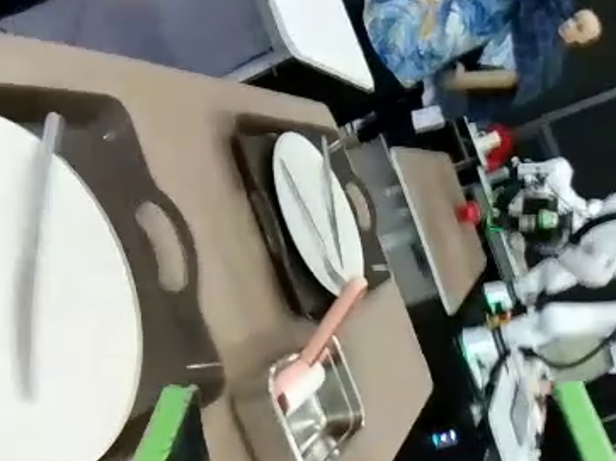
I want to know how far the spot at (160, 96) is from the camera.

662 millimetres

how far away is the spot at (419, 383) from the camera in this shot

1097 millimetres

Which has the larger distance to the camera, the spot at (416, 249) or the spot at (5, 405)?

The spot at (416, 249)

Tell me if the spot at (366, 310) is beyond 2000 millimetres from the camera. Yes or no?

No

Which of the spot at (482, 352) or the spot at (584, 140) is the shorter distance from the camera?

The spot at (482, 352)

